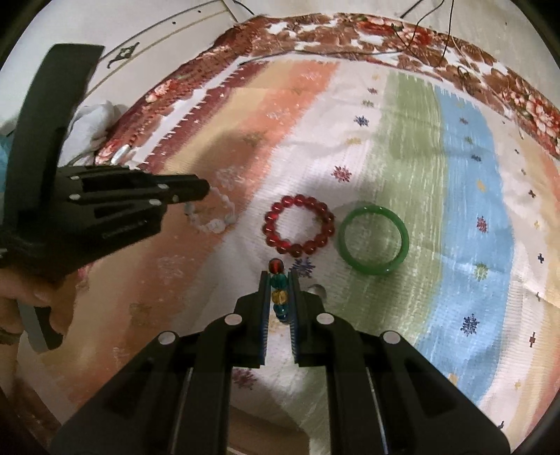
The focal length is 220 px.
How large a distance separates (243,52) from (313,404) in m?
0.801

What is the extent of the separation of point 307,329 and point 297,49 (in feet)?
2.170

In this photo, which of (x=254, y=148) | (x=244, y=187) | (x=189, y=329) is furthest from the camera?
(x=254, y=148)

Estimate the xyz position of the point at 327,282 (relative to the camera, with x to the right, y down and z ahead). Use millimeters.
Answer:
(43, 50, 186)

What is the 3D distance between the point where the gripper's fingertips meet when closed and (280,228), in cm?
9.7

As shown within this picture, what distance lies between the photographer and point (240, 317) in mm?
79

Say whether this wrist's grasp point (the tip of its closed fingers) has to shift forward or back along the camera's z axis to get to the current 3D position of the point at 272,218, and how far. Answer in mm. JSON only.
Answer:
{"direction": "forward", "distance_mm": 96}

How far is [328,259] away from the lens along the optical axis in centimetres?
19.6

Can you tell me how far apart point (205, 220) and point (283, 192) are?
3.74 inches

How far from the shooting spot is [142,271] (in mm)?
218

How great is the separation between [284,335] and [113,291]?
0.225 metres

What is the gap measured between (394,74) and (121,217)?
1.719 ft

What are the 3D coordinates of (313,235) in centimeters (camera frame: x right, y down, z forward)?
(3.3, 0.9, 21.0)

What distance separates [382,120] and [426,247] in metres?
0.203

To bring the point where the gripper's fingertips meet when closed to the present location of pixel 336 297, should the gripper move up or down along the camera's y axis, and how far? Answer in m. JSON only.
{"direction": "down", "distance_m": 0.026}

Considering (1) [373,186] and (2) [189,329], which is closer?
(2) [189,329]

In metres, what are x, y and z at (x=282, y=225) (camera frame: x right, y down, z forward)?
(0.002, -0.001, 0.220)

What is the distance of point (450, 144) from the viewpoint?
230 mm

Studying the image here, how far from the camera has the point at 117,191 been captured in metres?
0.099

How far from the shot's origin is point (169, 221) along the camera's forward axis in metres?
0.249

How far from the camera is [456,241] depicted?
17.3cm

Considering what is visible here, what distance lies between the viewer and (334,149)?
25.5 cm

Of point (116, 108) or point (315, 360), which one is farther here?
point (116, 108)

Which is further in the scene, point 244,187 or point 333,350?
point 244,187

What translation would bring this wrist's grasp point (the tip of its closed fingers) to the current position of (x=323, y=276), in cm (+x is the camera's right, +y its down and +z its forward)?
(3.9, 0.9, 6.0)

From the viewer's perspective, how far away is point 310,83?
348mm

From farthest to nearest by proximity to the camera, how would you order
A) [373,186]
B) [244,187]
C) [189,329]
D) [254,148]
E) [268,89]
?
[268,89]
[254,148]
[244,187]
[373,186]
[189,329]
